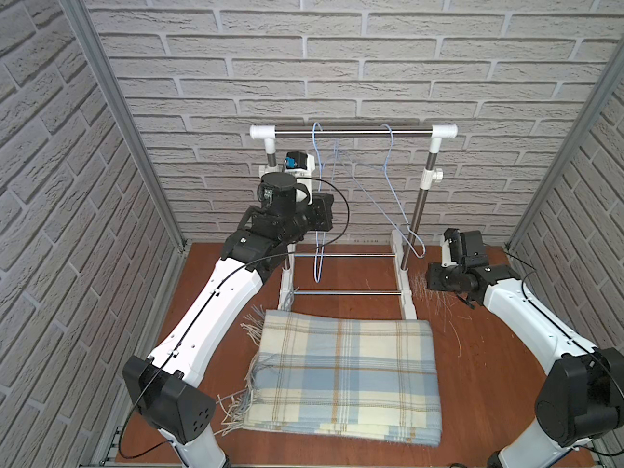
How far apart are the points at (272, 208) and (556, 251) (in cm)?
91.2
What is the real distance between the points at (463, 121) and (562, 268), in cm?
51.2
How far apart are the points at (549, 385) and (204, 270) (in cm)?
100.5
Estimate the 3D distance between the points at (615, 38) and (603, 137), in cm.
20.8
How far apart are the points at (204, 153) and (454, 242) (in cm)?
73.8
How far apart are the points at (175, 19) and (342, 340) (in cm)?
83.9
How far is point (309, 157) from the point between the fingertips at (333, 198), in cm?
12.2
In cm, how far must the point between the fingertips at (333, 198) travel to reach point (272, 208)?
23.0
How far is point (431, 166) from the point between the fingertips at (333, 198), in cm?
25.4
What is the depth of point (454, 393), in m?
0.90
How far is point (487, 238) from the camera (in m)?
1.24
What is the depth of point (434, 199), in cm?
113.0
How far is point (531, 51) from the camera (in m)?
0.80
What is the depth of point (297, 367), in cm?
89.5
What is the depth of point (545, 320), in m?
0.53
